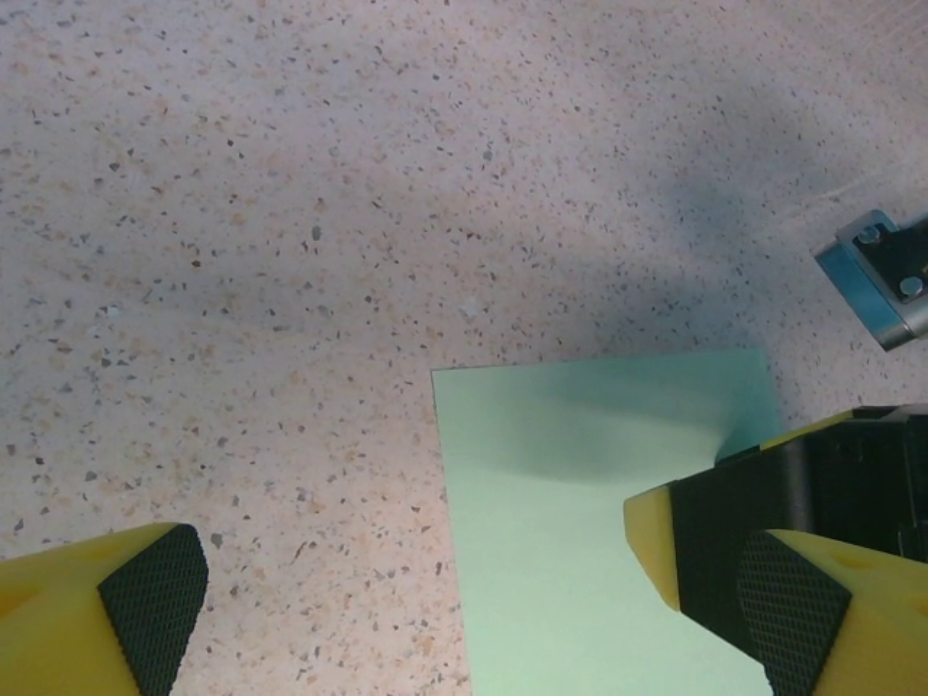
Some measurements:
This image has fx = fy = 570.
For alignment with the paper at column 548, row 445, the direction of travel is right.
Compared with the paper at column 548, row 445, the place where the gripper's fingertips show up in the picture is lower.
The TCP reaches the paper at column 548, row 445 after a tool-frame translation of 3.0 cm right, 6.4 cm down and 11.6 cm forward.
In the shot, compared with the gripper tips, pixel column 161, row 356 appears higher.
